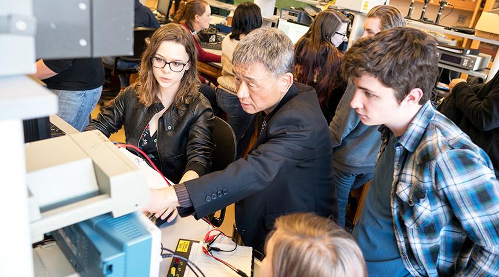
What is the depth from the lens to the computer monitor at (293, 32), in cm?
356.8
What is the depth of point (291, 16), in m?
3.697
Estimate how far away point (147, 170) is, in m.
1.558
